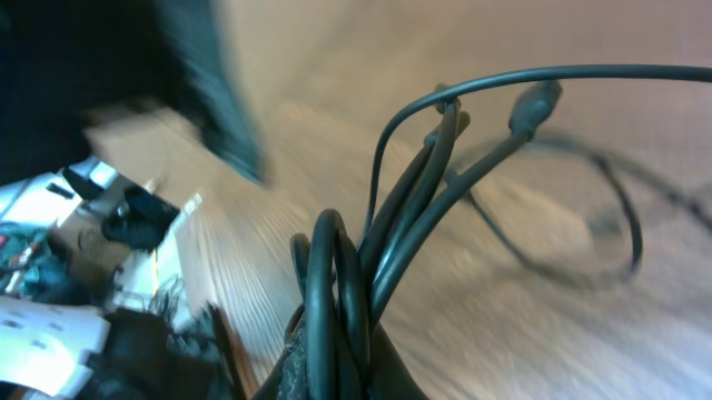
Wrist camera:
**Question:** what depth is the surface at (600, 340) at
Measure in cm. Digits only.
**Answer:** 24.4

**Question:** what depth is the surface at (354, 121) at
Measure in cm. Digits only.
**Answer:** 62.4

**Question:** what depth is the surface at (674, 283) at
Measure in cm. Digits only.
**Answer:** 23.6

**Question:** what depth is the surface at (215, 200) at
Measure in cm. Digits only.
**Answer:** 82.7

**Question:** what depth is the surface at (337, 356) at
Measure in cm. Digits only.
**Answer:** 6.5

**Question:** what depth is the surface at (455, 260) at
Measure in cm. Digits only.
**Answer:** 34.9

